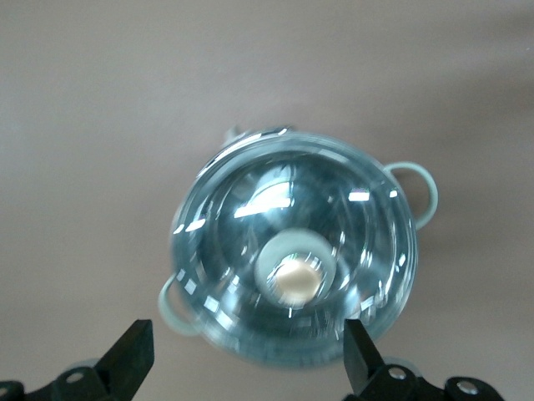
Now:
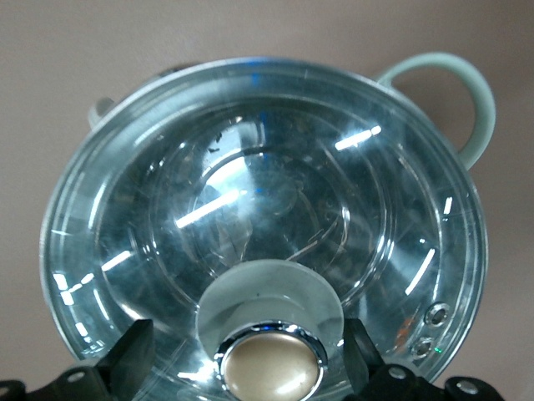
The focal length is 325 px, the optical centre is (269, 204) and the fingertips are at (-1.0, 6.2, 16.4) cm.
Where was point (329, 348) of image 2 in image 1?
[327, 288]
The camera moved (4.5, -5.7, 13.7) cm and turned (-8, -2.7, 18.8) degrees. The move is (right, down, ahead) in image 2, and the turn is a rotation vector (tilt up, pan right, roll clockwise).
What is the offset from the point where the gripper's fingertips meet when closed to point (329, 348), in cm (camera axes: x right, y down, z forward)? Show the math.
Match in image 1: (327, 288)
Lens distortion: small
Corrected for the turn = (327, 288) rotated by (8, 2.7, -18.8) degrees = (358, 217)
Parallax in y = 217 - 348 = -131 px
Pixels from centre = 217 - 204 = 13 px
Depth = (focal length × move down - pixels from centre × move ahead) / parallax = (325 × (-5.7) - 13 × 13.7) / (-131) = (-1852.5 - 178.1) / (-131) = -2030.6 / (-131) = 15.5 cm
Right of the camera = (x - centre x) × depth / focal length = (329 - 269) × 15.5 / 325 = 2.9 cm
Down from the camera = (y - centre y) × depth / focal length = (348 - 204) × 15.5 / 325 = 6.9 cm
Offset = (right, down, depth) - fingertips = (2.9, 6.9, 15.5) - (-1.0, 6.2, 16.4) = (3.9, 0.7, -0.9) cm
Between the fingers? maybe
